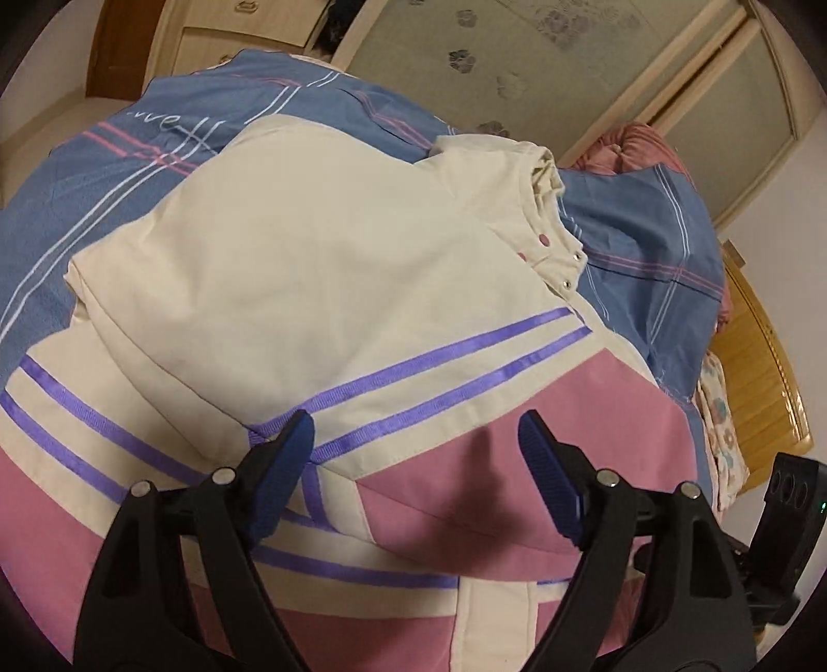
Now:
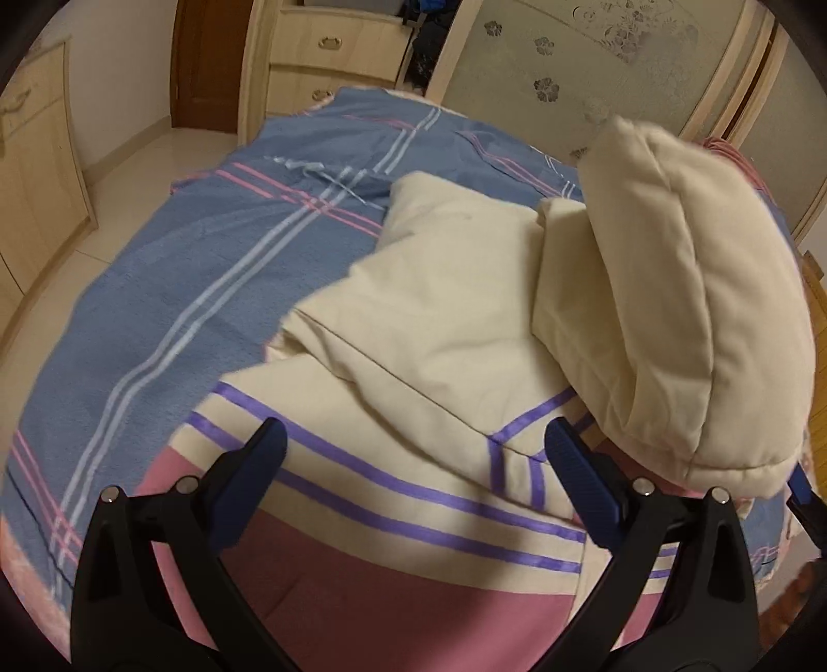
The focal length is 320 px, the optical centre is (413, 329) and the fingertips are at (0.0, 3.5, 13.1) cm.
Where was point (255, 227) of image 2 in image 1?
[99, 187]
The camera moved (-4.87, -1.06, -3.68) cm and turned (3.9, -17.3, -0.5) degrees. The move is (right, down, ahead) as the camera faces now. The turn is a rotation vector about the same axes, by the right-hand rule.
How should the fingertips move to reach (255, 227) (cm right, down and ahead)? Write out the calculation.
Match in image 1: (99, 187)
Lens distortion: too large to triangulate
Depth ≈ 23.0 cm
Right of the camera ≈ -13.0 cm
Down from the camera ≈ -8.3 cm
From the fingertips = (right, down, depth) - fingertips = (-13.0, -8.3, 23.0) - (0.0, 3.5, 13.1) = (-13.0, -11.8, 9.9) cm
Would the fingertips close on that exact spot? no
